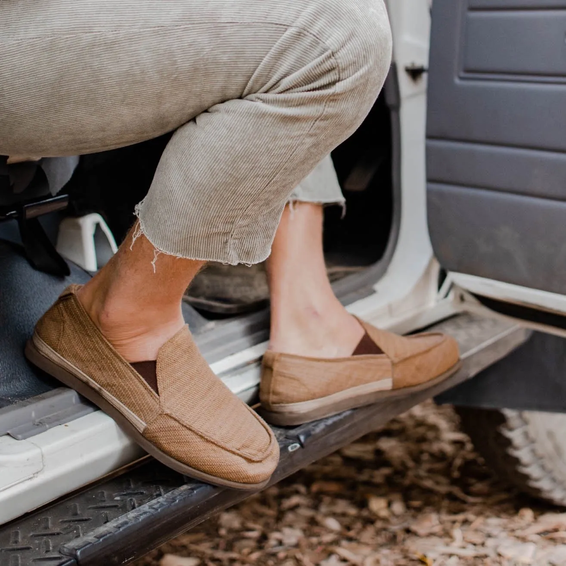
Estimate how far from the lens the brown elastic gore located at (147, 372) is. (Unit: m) 1.16 m
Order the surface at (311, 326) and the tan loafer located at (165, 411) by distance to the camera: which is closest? The tan loafer located at (165, 411)
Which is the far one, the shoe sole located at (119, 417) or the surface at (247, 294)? The surface at (247, 294)
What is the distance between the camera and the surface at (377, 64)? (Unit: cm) 106 cm
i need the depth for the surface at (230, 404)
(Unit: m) 1.18 m
